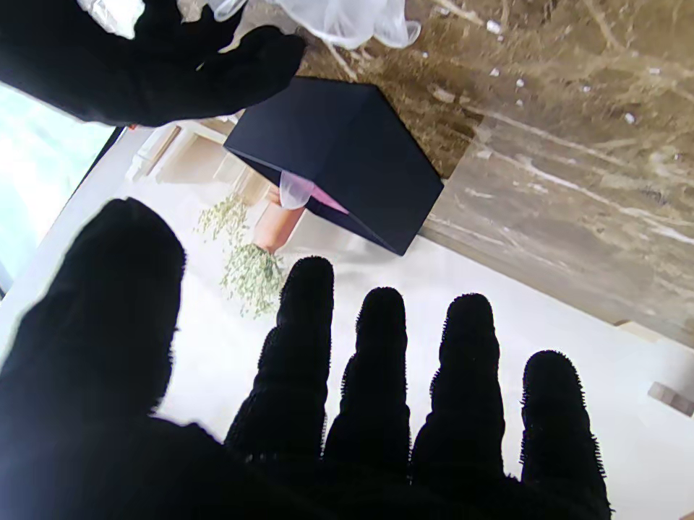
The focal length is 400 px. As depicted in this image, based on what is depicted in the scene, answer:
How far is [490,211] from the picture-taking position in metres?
0.36

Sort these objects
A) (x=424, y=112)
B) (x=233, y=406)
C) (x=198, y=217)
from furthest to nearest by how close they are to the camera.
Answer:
(x=198, y=217) > (x=233, y=406) > (x=424, y=112)

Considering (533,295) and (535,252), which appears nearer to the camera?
(535,252)

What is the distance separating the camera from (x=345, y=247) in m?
0.69

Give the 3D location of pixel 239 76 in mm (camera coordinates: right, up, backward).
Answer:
(-54, 92, -199)

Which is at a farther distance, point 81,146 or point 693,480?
point 81,146

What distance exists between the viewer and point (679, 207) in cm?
20.0

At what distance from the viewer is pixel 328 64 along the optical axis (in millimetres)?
264

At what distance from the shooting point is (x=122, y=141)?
111.4 centimetres

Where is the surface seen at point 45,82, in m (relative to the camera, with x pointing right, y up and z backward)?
(-0.123, 0.072, -0.159)

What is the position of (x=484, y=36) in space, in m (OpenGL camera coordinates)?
(0.058, 0.094, -0.167)

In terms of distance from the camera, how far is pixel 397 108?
0.27 m

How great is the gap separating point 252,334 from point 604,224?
0.60m

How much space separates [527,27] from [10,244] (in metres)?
2.43

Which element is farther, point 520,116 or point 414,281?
point 414,281

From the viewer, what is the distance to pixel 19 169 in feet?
6.32

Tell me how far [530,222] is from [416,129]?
4.97 inches

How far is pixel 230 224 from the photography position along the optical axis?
0.81 metres

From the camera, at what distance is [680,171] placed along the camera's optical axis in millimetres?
176

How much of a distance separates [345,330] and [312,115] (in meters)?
0.44

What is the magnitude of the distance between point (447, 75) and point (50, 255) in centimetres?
119.6

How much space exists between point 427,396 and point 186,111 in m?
0.51

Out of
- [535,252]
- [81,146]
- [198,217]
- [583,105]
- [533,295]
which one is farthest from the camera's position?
[81,146]
